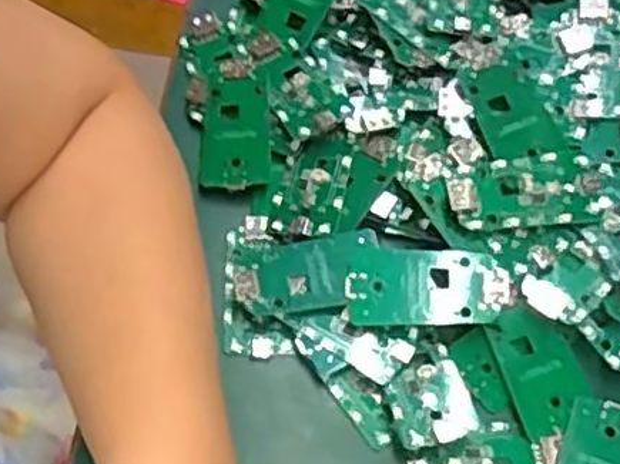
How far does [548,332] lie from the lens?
1.177ft

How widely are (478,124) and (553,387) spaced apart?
11.5cm

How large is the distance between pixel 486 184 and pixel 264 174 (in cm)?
9.6

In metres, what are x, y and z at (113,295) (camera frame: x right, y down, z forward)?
(-0.067, 0.022, 0.288)

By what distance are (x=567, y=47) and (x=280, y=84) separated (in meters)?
0.132

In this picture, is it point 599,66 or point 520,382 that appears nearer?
point 520,382

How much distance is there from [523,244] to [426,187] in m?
0.047

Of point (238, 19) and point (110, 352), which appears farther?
point (238, 19)

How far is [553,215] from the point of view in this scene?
36.2 centimetres

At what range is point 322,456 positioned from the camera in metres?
0.343

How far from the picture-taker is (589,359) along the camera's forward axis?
35.8 cm

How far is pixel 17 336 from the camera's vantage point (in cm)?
41.3

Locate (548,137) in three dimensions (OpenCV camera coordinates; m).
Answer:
(0.101, -0.040, 0.375)

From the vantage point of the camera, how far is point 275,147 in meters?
0.391

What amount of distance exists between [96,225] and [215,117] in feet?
0.378

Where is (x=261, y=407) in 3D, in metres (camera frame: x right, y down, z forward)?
(-0.020, 0.073, 0.350)

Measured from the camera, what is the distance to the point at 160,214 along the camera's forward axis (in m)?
0.306

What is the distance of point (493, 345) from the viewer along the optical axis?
0.357m

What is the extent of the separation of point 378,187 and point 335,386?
0.297 ft

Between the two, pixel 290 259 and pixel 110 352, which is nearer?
pixel 110 352

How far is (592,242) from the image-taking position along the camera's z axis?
36.2 cm

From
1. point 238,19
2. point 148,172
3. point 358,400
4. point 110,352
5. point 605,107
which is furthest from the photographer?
point 238,19

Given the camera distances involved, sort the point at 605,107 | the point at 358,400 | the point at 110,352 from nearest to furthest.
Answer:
1. the point at 110,352
2. the point at 358,400
3. the point at 605,107
